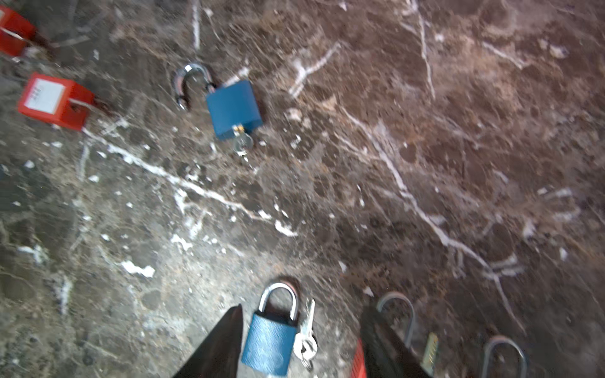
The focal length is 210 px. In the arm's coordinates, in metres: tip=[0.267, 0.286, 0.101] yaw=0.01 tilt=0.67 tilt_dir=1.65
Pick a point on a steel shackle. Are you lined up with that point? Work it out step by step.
Steel shackle: at (280, 285)
Where the gripper would land if lowered vertically: (303, 279)
Gap right in the picture ≈ -0.019 m
Gap up in the picture ≈ -0.003 m
Picture right, in the arm's axes = (cos(yaw), sin(yaw)) = (cos(0.01), sin(0.01)) = (1.000, 0.010)
Picture up, in the arm's axes = (-sin(yaw), cos(yaw)) = (-0.010, 1.000)
Move = gap right * picture right + gap up * picture up = -0.019 * (1.000, 0.010) + (-0.003) * (-0.010, 1.000) = (-0.019, -0.003) m
Goal = tip + move = (0.267, 0.286) + (-0.019, -0.003) = (0.248, 0.283) m
Distance to move = sqrt((-0.019)^2 + (-0.003)^2) = 0.019 m
Lined up (within 0.02 m)? 0.019 < 0.02, so yes
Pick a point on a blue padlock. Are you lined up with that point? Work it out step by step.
Blue padlock: at (269, 341)
Where the gripper would land if lowered vertically: (303, 279)
Gap right in the picture ≈ -0.025 m
Gap up in the picture ≈ -0.040 m
Picture right, in the arm's axes = (cos(yaw), sin(yaw)) = (cos(0.01), sin(0.01)) = (1.000, 0.010)
Picture up, in the arm's axes = (-sin(yaw), cos(yaw)) = (-0.010, 1.000)
Move = gap right * picture right + gap up * picture up = -0.025 * (1.000, 0.010) + (-0.040) * (-0.010, 1.000) = (-0.025, -0.040) m
Goal = tip + move = (0.267, 0.286) + (-0.025, -0.040) = (0.242, 0.246) m
Distance to move = sqrt((-0.025)^2 + (-0.040)^2) = 0.047 m
Lined up (within 0.02 m)? 0.047 >= 0.02, so no
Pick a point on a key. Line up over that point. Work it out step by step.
Key: at (305, 344)
Where the gripper would land if lowered vertically: (303, 279)
Gap right in the picture ≈ 0.002 m
Gap up in the picture ≈ -0.047 m
Picture right, in the arm's axes = (cos(yaw), sin(yaw)) = (cos(0.01), sin(0.01)) = (1.000, 0.010)
Picture up, in the arm's axes = (-sin(yaw), cos(yaw)) = (-0.010, 1.000)
Move = gap right * picture right + gap up * picture up = 0.002 * (1.000, 0.010) + (-0.047) * (-0.010, 1.000) = (0.002, -0.047) m
Goal = tip + move = (0.267, 0.286) + (0.002, -0.047) = (0.269, 0.239) m
Distance to move = sqrt(0.002^2 + (-0.047)^2) = 0.047 m
Lined up before moving (within 0.02 m)? 0.047 >= 0.02, so no
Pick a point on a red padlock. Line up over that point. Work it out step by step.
Red padlock: at (55, 100)
Where the gripper would land if lowered vertically: (303, 279)
Gap right in the picture ≈ -0.226 m
Gap up in the picture ≈ 0.148 m
Picture right, in the arm's axes = (cos(yaw), sin(yaw)) = (cos(0.01), sin(0.01)) = (1.000, 0.010)
Picture up, in the arm's axes = (-sin(yaw), cos(yaw)) = (-0.010, 1.000)
Move = gap right * picture right + gap up * picture up = -0.226 * (1.000, 0.010) + 0.148 * (-0.010, 1.000) = (-0.227, 0.146) m
Goal = tip + move = (0.267, 0.286) + (-0.227, 0.146) = (0.040, 0.432) m
Distance to move = sqrt((-0.227)^2 + 0.146^2) = 0.270 m
Lined up before moving (within 0.02 m)? 0.270 >= 0.02, so no
